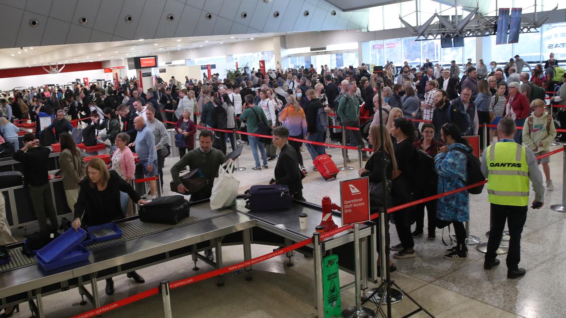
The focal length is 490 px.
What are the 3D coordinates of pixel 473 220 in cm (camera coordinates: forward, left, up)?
(673, -261, -84)

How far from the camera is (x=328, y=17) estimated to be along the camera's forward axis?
98.7 ft

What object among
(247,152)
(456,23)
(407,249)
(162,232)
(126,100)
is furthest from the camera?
(456,23)

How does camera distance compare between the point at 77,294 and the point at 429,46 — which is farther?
the point at 429,46

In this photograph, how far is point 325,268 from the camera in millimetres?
4188

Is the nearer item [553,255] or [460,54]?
[553,255]

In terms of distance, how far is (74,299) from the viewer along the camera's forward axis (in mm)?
5164

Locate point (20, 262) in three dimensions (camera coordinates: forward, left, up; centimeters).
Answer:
(410, 218, -86)

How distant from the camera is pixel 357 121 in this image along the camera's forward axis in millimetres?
10359

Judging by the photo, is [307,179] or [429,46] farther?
[429,46]

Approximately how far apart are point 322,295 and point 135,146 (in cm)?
528

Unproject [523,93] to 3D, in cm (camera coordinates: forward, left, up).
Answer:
(961, -470, 127)

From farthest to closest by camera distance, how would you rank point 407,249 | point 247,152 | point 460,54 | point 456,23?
point 460,54, point 456,23, point 247,152, point 407,249

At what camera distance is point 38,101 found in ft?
62.2

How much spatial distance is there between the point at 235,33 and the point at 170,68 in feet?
20.3

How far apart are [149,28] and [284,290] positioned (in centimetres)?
1969

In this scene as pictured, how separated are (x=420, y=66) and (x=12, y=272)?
27538 mm

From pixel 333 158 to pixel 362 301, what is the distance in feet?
23.3

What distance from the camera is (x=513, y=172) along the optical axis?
479cm

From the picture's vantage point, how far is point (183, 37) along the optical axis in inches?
957

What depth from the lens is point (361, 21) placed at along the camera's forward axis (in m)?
31.4

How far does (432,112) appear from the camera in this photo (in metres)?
9.25

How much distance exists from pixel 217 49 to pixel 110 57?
401 inches
